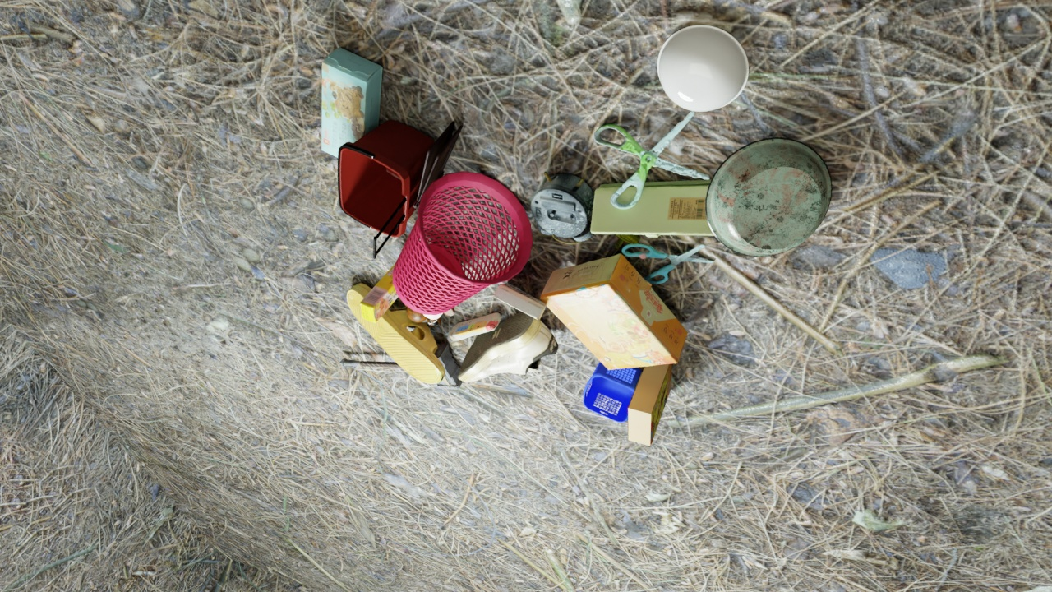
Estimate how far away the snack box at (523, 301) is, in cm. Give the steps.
Edge pixels: (495, 289), (544, 312)
Actual size ≈ 9.0 cm
Size in pixels = sqrt((544 - 495)^2 + (312 - 289)^2) = 54 px
Focal length ≈ 750 px
Distance = focal length * actual size / size in pixels = 750 * 9.0 / 54 = 125.0 cm
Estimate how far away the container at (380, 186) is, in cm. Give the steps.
Edge pixels: (396, 120), (364, 224)
Actual size ≈ 16.5 cm
Size in pixels = sqrt((396 - 364)^2 + (224 - 120)^2) = 109 px
Distance = focal length * actual size / size in pixels = 750 * 16.5 / 109 = 113.5 cm
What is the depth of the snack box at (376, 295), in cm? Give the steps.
Edge pixels: (392, 267), (366, 320)
Actual size ≈ 10.5 cm
Size in pixels = sqrt((392 - 366)^2 + (320 - 267)^2) = 59 px
Distance = focal length * actual size / size in pixels = 750 * 10.5 / 59 = 133.5 cm
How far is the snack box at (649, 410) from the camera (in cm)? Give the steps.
Edge pixels: (662, 365), (635, 442)
Actual size ≈ 14.0 cm
Size in pixels = sqrt((662 - 635)^2 + (442 - 365)^2) = 82 px
Distance = focal length * actual size / size in pixels = 750 * 14.0 / 82 = 128.0 cm
